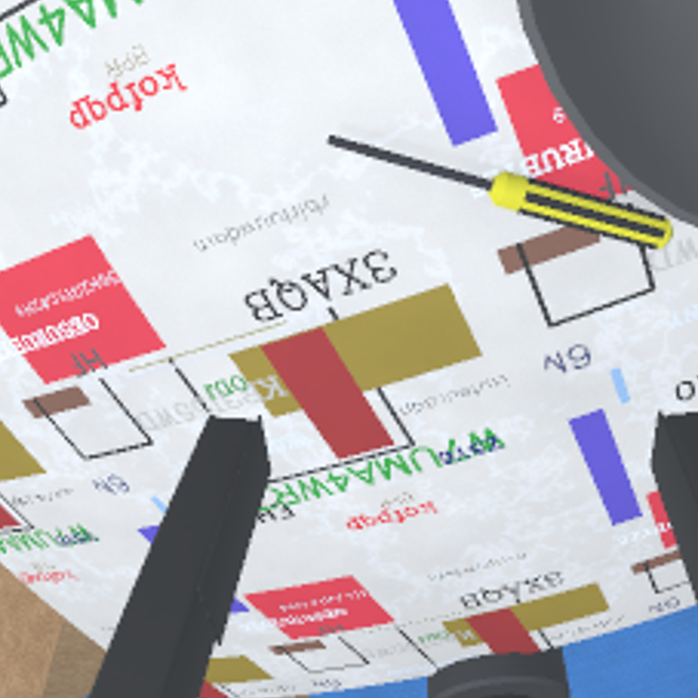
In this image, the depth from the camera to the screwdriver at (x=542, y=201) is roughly 22 centimetres.
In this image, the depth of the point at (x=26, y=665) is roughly 59 centimetres.
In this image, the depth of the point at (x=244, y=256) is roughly 26 centimetres.
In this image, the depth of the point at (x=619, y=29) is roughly 18 centimetres.
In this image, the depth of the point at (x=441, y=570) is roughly 38 centimetres.
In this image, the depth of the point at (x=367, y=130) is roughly 23 centimetres.
